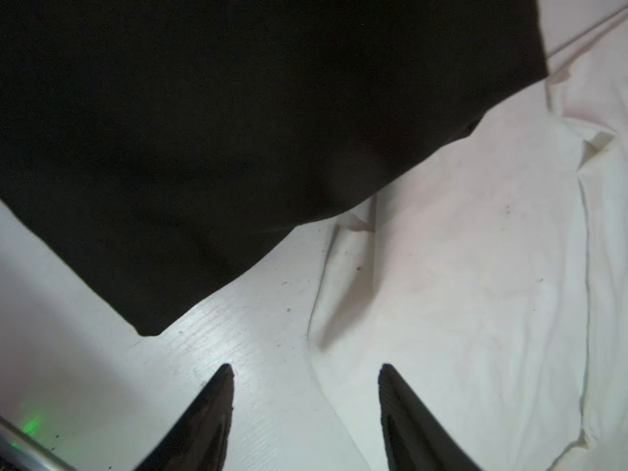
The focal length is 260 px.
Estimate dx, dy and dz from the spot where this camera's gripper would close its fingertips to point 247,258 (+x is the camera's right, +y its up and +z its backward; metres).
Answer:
(-0.025, 0.040, -0.019)

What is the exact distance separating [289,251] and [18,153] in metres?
0.109

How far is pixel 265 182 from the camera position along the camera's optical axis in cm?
9.6

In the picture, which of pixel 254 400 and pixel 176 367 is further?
pixel 254 400

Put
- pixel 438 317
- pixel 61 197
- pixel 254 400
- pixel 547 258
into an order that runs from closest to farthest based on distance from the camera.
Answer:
pixel 61 197, pixel 254 400, pixel 438 317, pixel 547 258

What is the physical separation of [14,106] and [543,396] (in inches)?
16.59

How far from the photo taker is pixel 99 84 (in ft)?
0.260

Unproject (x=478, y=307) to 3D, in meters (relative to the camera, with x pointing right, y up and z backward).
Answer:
(0.126, -0.052, -0.208)

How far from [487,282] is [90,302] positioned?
9.77 inches

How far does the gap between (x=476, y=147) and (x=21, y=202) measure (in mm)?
224

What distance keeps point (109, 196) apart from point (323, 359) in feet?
0.463

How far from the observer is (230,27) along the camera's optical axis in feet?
0.269

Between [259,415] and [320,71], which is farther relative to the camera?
[259,415]

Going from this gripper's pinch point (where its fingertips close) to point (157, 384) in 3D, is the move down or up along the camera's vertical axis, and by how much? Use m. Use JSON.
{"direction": "down", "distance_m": 0.024}

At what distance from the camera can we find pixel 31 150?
82 millimetres

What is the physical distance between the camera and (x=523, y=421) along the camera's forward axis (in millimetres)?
274

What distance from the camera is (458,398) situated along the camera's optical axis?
0.228 m

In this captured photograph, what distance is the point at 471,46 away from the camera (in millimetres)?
92

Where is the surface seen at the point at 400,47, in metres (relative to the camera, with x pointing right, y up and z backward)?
(0.029, 0.060, -0.090)

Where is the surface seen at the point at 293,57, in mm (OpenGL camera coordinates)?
(-7, 55, -87)

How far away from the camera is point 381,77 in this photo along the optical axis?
0.092 meters

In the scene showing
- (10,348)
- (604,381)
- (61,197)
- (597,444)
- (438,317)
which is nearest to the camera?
(61,197)

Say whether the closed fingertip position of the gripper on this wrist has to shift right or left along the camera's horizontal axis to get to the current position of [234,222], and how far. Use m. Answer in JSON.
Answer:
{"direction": "left", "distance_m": 0.027}

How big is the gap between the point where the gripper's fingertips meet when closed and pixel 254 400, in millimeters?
85

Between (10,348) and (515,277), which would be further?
(515,277)

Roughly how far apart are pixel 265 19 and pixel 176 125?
0.142 feet

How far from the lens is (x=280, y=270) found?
0.145 m
